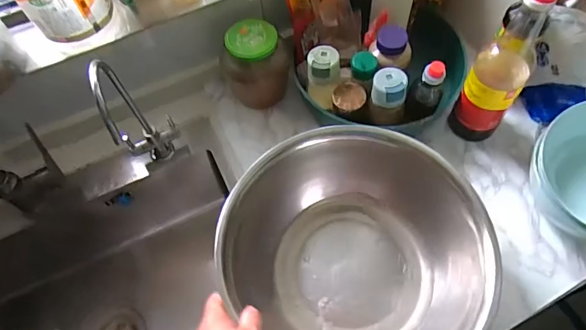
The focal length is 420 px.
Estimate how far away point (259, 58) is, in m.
0.670
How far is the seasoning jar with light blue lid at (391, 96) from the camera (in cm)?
62.3
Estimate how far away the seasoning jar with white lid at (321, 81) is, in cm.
67.6
